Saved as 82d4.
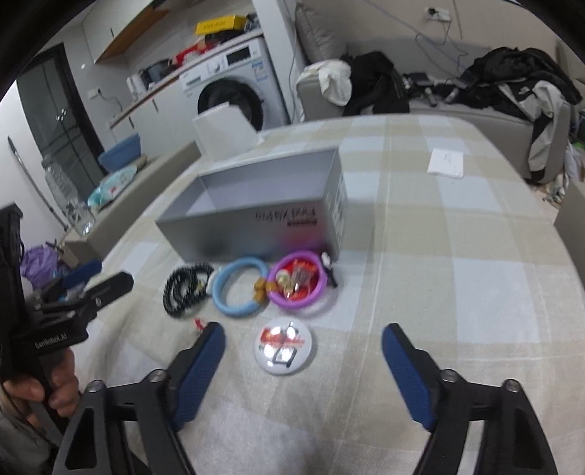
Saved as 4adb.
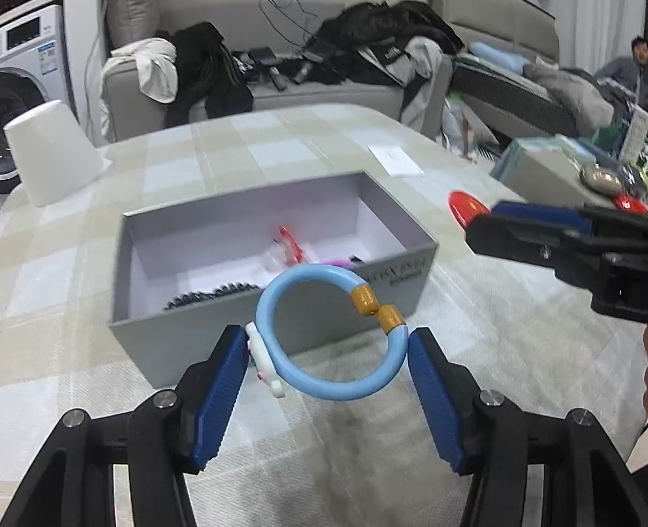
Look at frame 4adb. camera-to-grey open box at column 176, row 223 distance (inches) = 8.3
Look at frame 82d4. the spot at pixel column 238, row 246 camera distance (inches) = 8.7
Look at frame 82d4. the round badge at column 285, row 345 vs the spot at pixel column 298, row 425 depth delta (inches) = 1.6
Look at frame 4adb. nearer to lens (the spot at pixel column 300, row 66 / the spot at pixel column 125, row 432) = spot at pixel column 125, row 432
